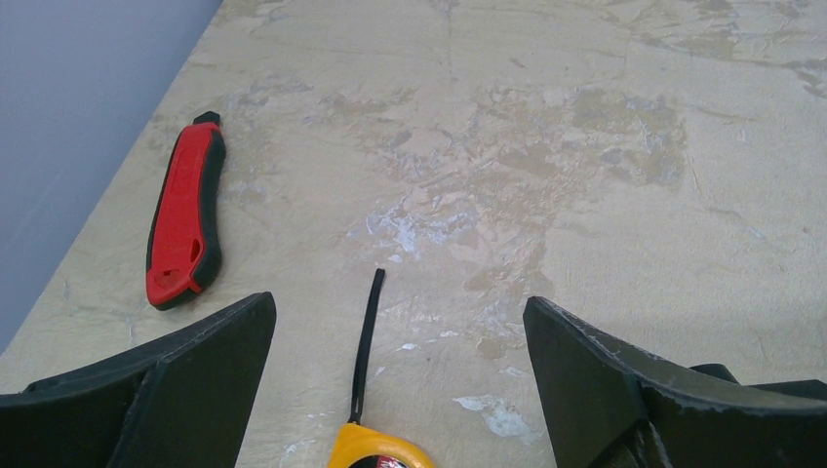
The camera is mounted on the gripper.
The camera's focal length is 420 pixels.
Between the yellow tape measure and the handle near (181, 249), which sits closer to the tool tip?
the yellow tape measure

